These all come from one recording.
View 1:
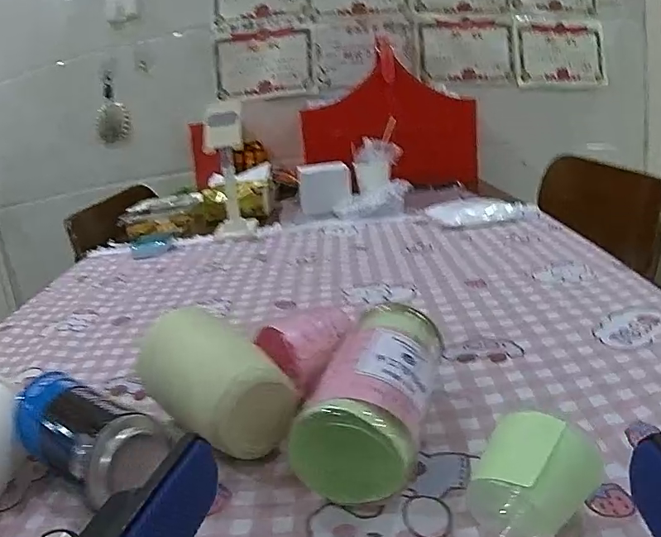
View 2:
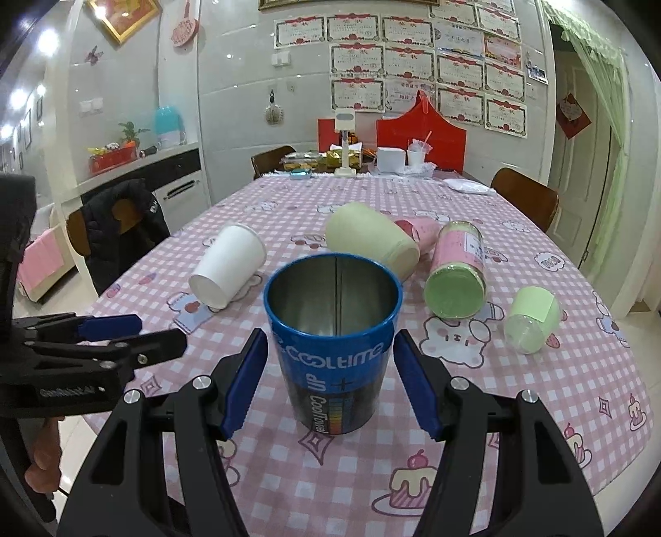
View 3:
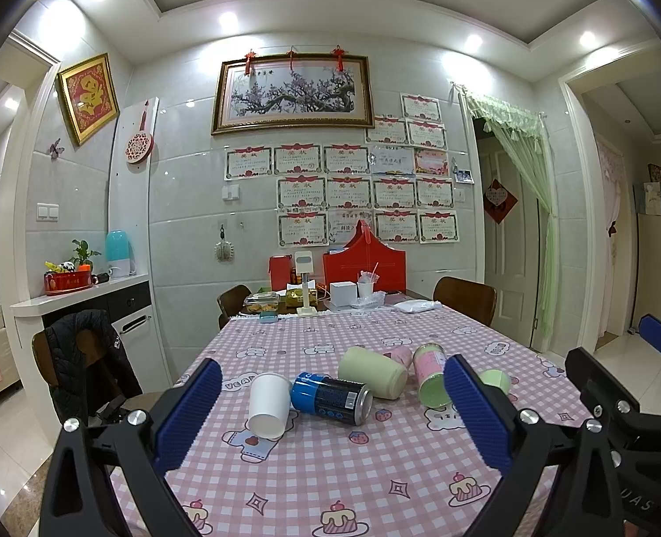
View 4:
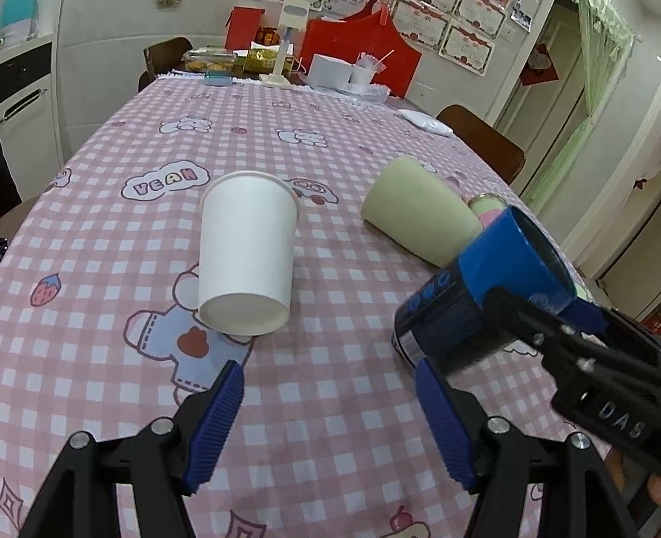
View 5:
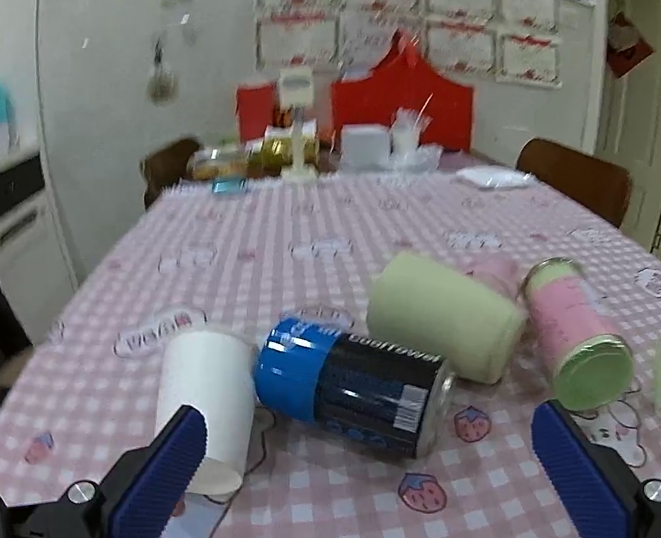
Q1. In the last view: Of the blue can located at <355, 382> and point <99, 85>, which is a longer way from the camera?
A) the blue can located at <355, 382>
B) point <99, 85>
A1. B)

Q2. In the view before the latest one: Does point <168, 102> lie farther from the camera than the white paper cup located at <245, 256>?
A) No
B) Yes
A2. B)

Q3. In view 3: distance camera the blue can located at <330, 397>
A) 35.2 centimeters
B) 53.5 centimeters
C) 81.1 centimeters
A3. A)

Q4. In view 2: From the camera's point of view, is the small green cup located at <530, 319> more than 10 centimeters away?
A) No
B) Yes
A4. B)

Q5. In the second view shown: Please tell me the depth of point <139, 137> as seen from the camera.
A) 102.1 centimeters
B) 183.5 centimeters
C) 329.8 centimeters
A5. A)

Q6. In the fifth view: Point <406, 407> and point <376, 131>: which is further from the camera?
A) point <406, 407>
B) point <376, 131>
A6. B)

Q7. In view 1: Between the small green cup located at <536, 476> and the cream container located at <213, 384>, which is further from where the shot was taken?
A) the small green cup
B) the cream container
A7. B)

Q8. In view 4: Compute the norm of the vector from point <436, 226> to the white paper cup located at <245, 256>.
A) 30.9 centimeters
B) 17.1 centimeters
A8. B)

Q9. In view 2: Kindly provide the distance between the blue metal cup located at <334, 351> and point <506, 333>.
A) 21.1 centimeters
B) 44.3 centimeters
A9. A)

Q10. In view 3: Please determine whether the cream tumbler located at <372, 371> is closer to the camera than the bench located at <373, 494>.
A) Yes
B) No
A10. B)

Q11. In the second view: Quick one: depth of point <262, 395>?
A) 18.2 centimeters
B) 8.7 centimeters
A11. A)

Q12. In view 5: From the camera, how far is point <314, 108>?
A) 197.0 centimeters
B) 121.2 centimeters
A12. B)

